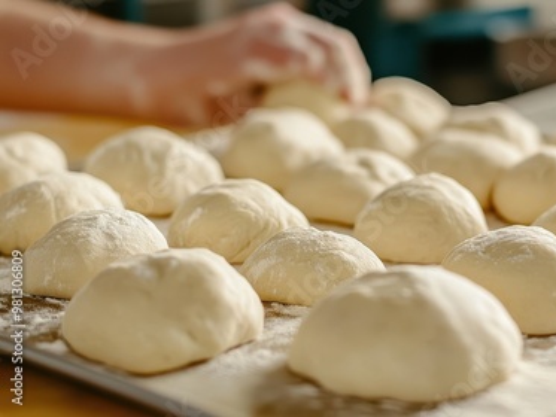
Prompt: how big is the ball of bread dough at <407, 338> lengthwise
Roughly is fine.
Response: 3 inches

